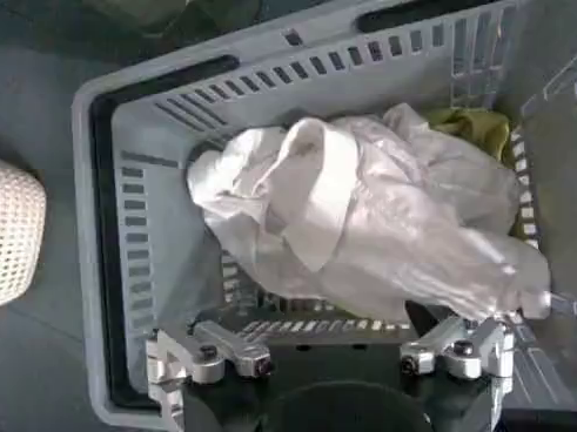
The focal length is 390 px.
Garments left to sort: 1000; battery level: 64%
Which is farther out, the point at (529,19) or the point at (253,258)? -> the point at (253,258)
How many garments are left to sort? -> There are 1000 garments left to sort.
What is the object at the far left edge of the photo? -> It is a white, rounded object with a pattern of small holes, only partly in view.
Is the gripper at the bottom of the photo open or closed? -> The gripper looks open, with its two sides spread apart.
Relative to the camera, is the point at (456,220) farther off than the point at (13,221)? -> no
Report the depth value at the grey laundry basket near (143,257). -> ~13.7 inches
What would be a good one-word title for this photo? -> Laundry
